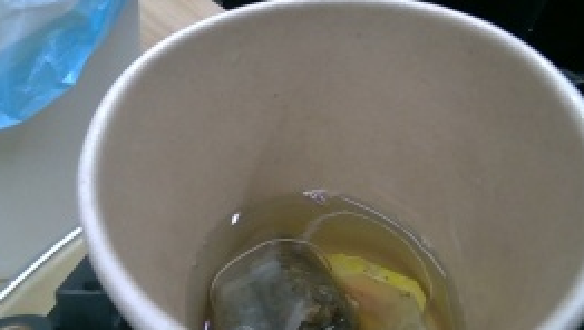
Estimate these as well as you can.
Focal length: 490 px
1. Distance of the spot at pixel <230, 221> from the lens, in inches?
Roughly 4.8 inches from the viewpoint.
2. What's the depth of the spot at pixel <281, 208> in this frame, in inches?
It's 5.2 inches away.
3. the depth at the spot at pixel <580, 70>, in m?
About 1.875 meters from the camera.
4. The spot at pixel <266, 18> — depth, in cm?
Maybe 9.0 centimeters.
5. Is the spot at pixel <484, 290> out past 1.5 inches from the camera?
Yes
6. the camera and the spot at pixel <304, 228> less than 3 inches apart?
No
